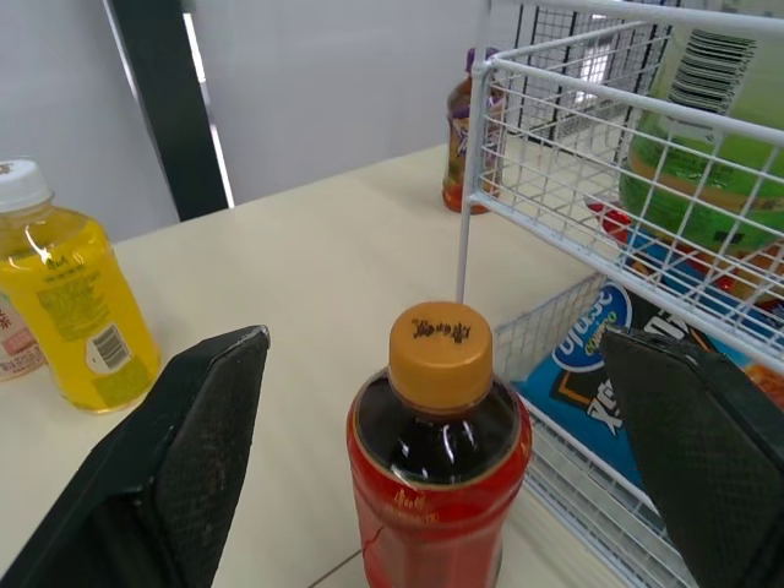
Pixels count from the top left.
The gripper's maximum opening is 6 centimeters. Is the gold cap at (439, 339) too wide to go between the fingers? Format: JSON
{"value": false}
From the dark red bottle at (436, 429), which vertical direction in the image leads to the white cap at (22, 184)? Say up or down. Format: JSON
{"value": "up"}
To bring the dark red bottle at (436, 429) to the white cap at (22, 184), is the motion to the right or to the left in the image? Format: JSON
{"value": "left"}
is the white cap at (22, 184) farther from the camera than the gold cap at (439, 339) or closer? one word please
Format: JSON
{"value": "farther"}
